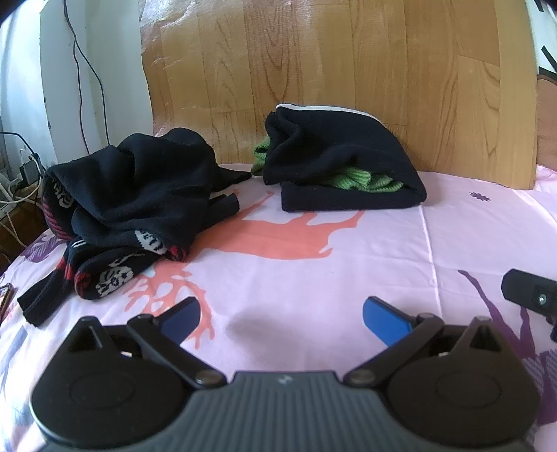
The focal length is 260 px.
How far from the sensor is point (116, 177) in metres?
0.237

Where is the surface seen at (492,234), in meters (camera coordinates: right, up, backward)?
(0.226, 0.005, -0.213)

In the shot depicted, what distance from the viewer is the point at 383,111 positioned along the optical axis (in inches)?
14.19

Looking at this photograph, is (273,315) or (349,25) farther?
(349,25)

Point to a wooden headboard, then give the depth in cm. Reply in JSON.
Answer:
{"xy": [313, 70], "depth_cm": 35.1}

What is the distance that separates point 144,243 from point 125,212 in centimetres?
4.2

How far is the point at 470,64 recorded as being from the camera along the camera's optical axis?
262 millimetres

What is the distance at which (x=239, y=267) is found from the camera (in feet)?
0.670

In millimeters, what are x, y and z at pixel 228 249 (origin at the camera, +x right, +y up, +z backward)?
(-47, -9, -224)

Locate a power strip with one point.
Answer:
[6,193]

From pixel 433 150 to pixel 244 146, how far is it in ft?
1.098

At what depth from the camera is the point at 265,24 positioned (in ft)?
1.045

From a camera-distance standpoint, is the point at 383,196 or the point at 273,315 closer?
the point at 273,315

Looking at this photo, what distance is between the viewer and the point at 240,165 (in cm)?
44.5

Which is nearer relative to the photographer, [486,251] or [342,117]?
[486,251]

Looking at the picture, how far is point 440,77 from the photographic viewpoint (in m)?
0.296

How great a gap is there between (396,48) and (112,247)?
18.00 inches

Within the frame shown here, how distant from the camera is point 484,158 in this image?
1.105 feet

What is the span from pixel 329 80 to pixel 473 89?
247mm
